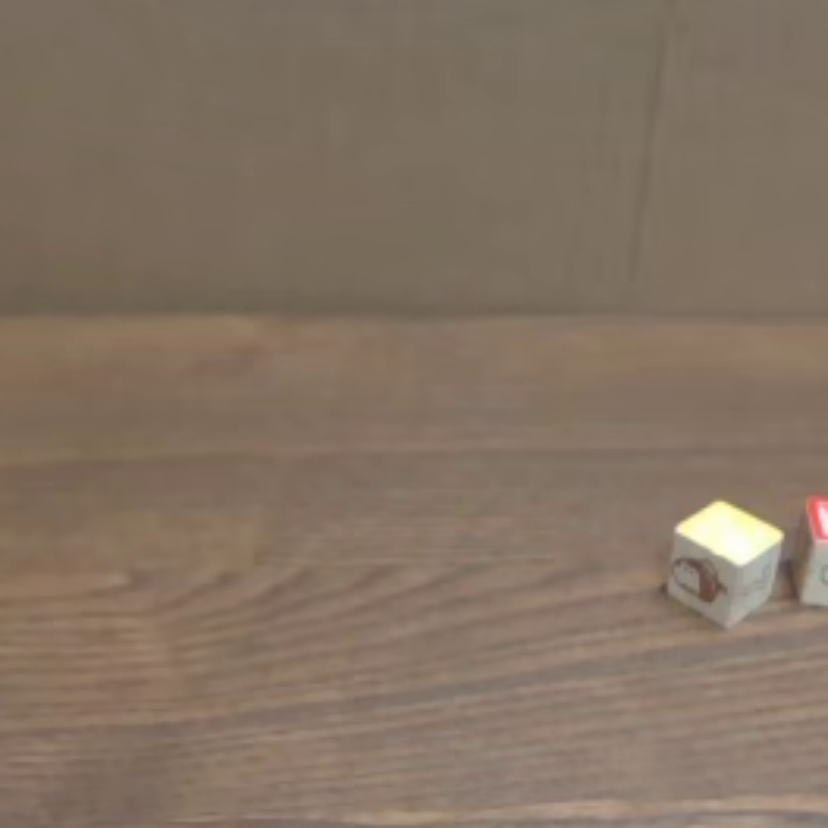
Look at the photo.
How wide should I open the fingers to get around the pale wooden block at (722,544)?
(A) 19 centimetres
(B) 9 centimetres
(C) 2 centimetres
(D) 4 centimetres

D

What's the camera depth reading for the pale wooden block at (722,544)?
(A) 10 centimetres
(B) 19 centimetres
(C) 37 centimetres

C

